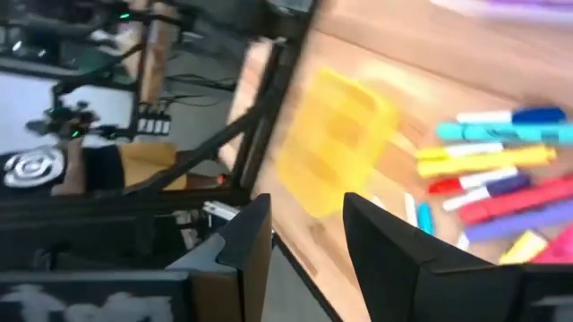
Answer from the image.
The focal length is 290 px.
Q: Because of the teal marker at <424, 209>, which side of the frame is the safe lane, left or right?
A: left
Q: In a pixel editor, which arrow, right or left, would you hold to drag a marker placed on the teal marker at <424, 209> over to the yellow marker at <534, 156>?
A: right
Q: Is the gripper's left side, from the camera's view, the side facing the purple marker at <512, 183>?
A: no
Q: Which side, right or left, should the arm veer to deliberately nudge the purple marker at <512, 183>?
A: right
